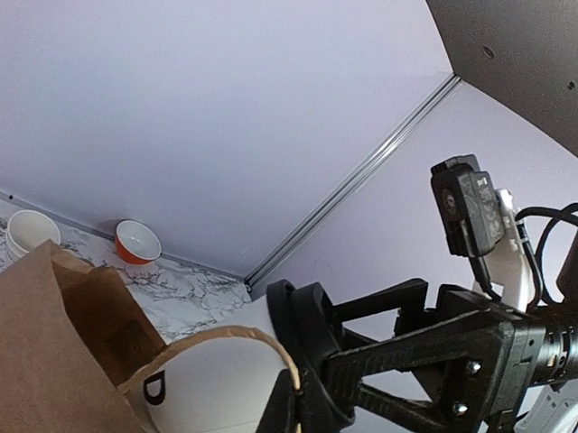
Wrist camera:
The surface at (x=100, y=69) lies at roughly 42.3 centimetres from the camera.
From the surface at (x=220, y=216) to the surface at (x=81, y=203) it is 35.6 centimetres.
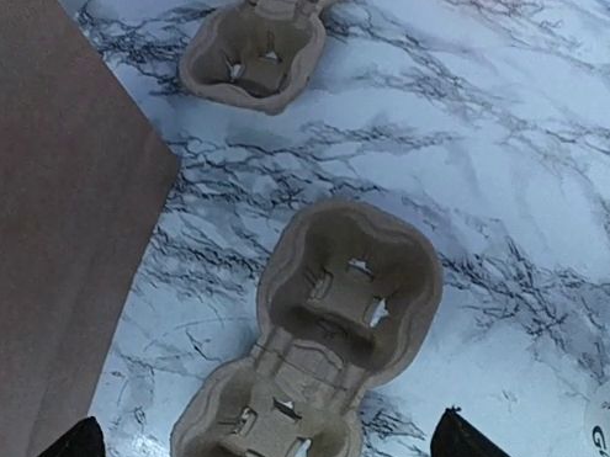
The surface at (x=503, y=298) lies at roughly 28.5 centimetres from the camera.
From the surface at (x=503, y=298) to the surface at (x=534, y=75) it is 20.8 centimetres.
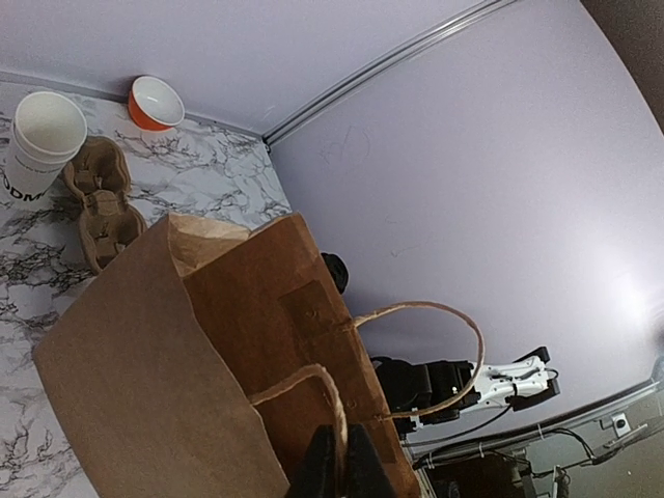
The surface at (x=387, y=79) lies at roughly 82.7 centimetres from the camera.
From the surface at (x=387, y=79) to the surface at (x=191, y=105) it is 49.2 centimetres.
